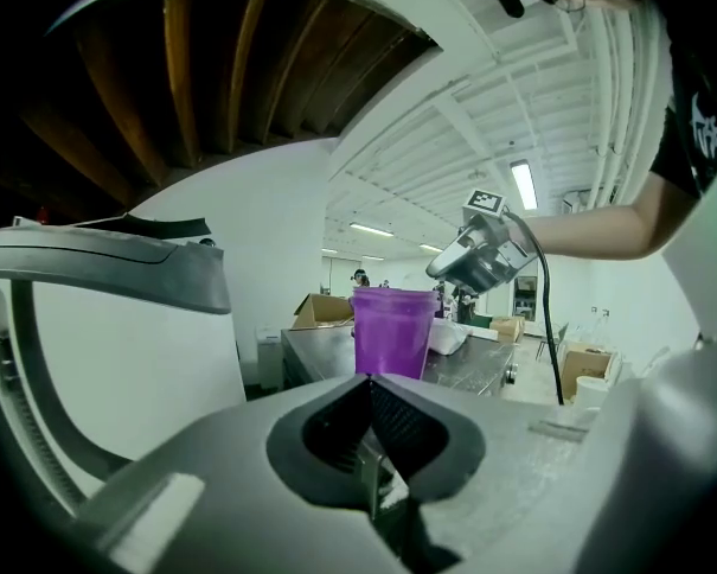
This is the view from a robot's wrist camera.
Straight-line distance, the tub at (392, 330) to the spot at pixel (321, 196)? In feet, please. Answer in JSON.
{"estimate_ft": 5.5}
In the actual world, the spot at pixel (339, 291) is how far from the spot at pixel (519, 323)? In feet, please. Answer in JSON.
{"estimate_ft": 17.1}
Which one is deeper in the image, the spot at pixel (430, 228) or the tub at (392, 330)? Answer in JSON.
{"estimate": "spot at pixel (430, 228)"}
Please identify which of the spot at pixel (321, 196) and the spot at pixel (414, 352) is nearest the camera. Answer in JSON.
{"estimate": "spot at pixel (414, 352)"}
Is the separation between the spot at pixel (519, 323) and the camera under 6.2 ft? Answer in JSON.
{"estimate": false}
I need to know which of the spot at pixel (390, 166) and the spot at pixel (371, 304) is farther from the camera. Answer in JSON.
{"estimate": "spot at pixel (390, 166)"}
